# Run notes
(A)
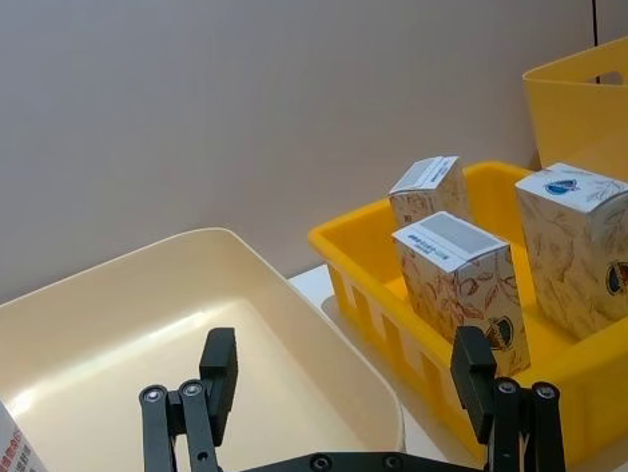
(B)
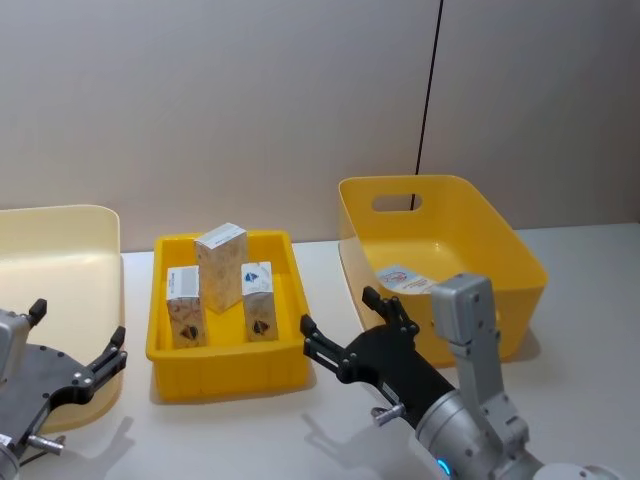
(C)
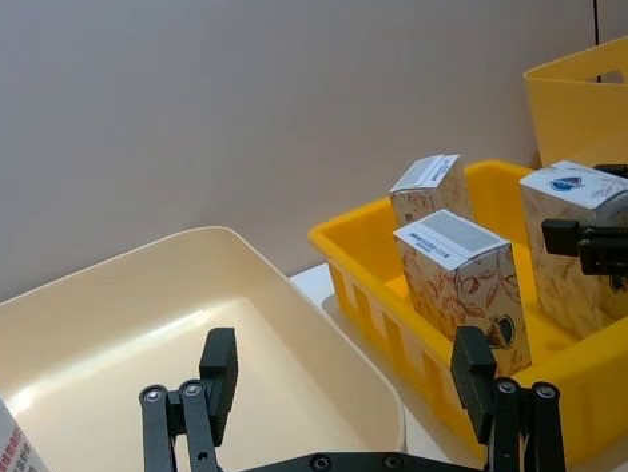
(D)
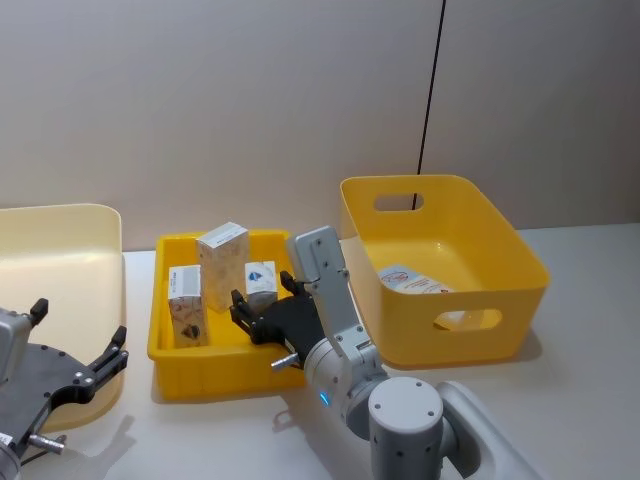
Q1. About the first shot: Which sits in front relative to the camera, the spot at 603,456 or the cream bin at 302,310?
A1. spot at 603,456

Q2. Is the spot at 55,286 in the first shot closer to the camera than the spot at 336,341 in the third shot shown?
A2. no

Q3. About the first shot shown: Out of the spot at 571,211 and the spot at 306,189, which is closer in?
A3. spot at 571,211

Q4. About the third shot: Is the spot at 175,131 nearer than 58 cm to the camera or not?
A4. yes

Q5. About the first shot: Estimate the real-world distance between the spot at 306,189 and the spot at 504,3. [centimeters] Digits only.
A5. 26.6

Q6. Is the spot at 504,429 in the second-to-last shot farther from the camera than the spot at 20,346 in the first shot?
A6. no

